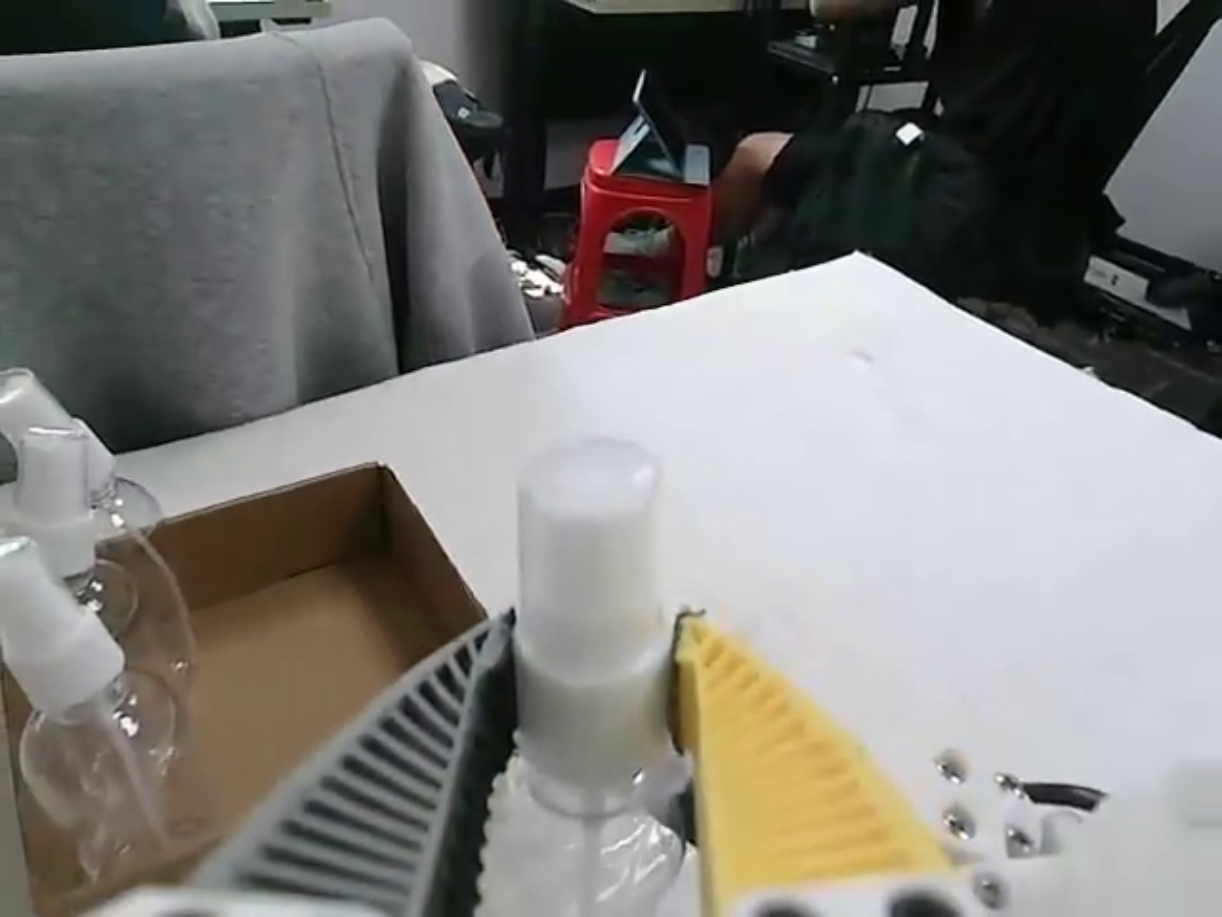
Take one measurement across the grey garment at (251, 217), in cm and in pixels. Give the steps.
Real size ≈ 19.8 cm
Edges: (231, 41), (274, 413)
Size in the image = √((274 - 231)² + (413 - 41)²) = 374 px
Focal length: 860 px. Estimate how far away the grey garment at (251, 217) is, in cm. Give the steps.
Depth = focal length · real size / size in the image = 860 · 19.8 / 374 = 45.5 cm
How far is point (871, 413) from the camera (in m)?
0.56
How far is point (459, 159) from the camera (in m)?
0.54
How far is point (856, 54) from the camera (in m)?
1.80
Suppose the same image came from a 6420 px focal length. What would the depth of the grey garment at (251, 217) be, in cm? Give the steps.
Depth = focal length · real size / size in the image = 6420 · 19.8 / 374 = 339.9 cm
